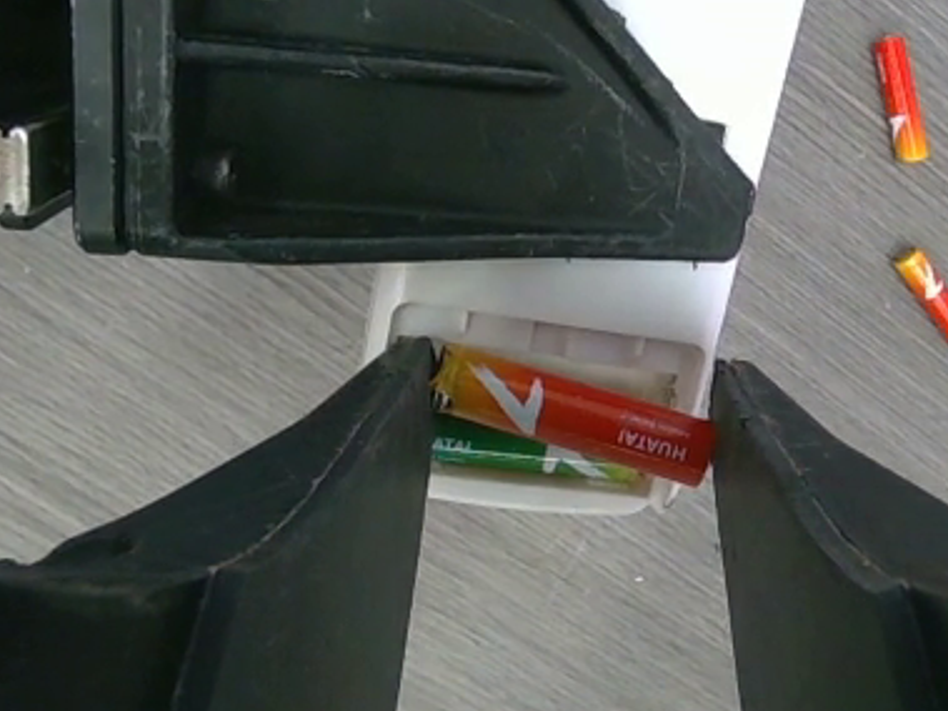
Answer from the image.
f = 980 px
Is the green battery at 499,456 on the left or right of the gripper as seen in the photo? Left
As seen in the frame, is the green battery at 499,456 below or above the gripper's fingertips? Below
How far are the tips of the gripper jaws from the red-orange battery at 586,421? 0.9 centimetres
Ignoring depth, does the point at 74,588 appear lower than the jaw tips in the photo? Yes
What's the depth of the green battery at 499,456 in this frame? 15.1 centimetres
